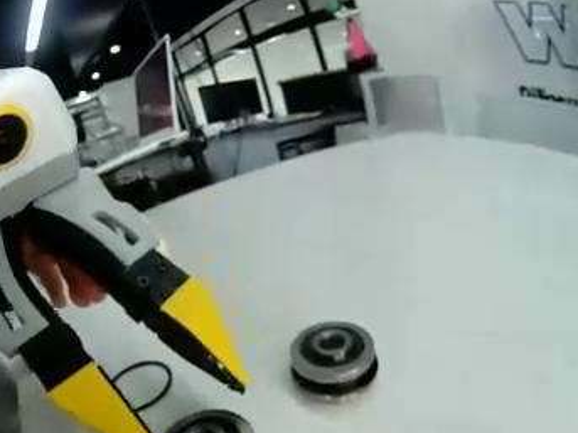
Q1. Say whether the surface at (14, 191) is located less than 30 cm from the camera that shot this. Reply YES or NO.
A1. YES

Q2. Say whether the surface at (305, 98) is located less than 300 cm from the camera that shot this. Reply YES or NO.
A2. NO

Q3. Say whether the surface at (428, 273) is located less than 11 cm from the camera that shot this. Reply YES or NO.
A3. NO

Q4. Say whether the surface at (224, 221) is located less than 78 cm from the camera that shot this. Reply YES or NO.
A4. YES

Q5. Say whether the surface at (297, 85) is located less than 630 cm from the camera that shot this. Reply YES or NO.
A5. YES

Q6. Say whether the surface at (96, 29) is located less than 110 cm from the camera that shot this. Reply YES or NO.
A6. YES

